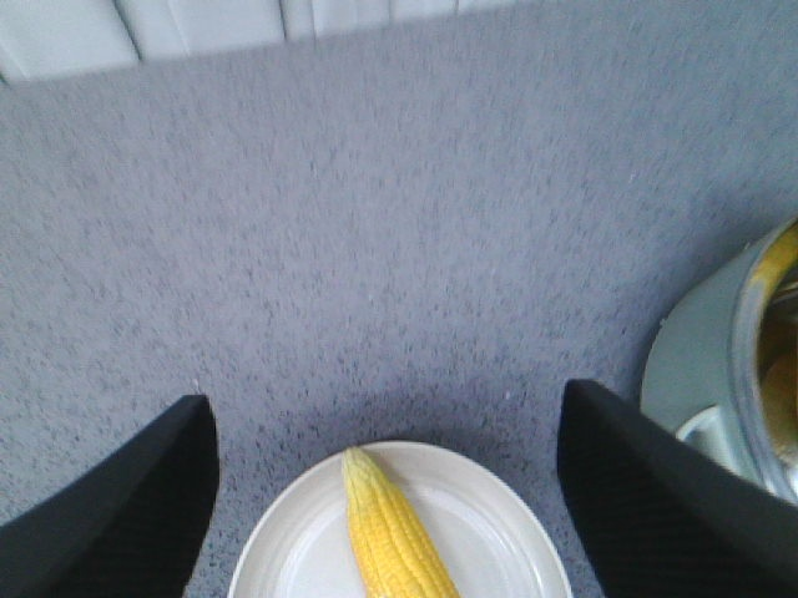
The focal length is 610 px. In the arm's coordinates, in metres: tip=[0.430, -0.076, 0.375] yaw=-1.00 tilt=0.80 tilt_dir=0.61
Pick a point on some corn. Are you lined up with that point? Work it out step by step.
Corn: pixel (400, 566)
Spot straight below the gripper: (388, 505)
Gap right in the image ≈ 0.007 m
Gap up in the image ≈ -0.031 m
Image right, in the arm's axes = (cos(yaw), sin(yaw)) = (cos(-1.00), sin(-1.00)) = (0.540, -0.841)
Image up, in the arm's axes = (-sin(yaw), cos(yaw)) = (0.841, 0.540)
Move = gap right × image right + gap up × image up = 0.007 × (0.540, -0.841) + (-0.031) × (0.841, 0.540) = (-0.022, -0.023) m
Target = tip + move = (0.430, -0.076) + (-0.022, -0.023) = (0.408, -0.099) m
Distance to move = √((-0.022)² + (-0.023)²) = 0.032 m
Lined up (within 0.02 m)? 0.032 ≥ 0.02, so no
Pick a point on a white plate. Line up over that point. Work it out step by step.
White plate: pixel (494, 545)
Spot straight below the gripper: (388, 505)
Gap right in the image ≈ 0.064 m
Gap up in the image ≈ -0.020 m
Image right, in the arm's axes = (cos(yaw), sin(yaw)) = (cos(-1.00), sin(-1.00)) = (0.540, -0.841)
Image up, in the arm's axes = (-sin(yaw), cos(yaw)) = (0.841, 0.540)
Move = gap right × image right + gap up × image up = 0.064 × (0.540, -0.841) + (-0.020) × (0.841, 0.540) = (0.018, -0.065) m
Target = tip + move = (0.430, -0.076) + (0.018, -0.065) = (0.448, -0.141) m
Distance to move = √(0.018² + (-0.065)²) = 0.067 m
Lined up already (within 0.02 m)? 0.067 ≥ 0.02, so no
